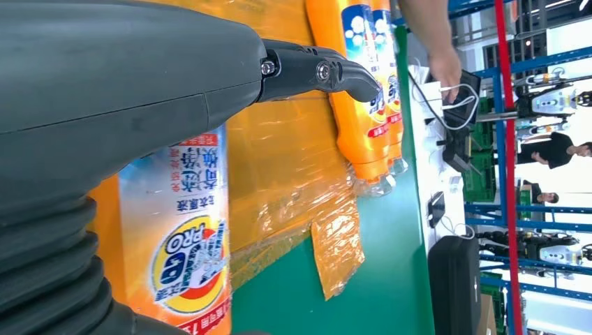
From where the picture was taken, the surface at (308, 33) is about 39 centimetres away.
